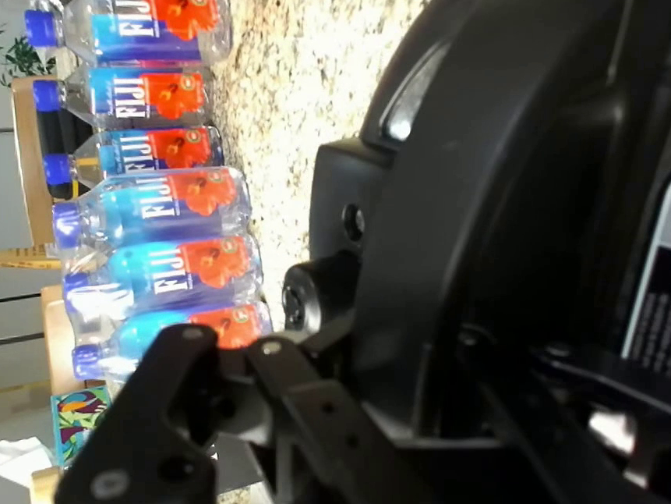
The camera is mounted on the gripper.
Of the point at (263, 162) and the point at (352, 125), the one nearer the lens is the point at (352, 125).
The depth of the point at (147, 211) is fifty centimetres.
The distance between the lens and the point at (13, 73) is three hundred fifty-three centimetres.
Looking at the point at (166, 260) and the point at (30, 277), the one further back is the point at (30, 277).
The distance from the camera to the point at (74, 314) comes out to forty-nine centimetres.
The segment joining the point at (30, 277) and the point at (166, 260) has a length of three hundred thirty-six centimetres.
